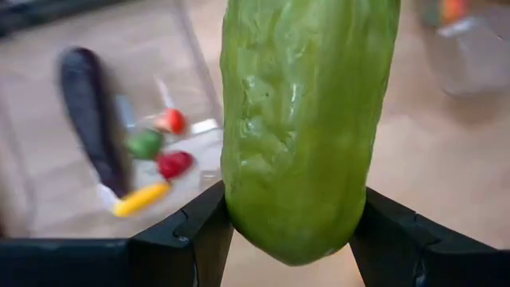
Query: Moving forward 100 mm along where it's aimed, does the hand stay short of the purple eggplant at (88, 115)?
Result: Yes.
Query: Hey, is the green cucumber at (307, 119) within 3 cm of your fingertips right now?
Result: No.
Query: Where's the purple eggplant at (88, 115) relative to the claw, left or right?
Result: Left.
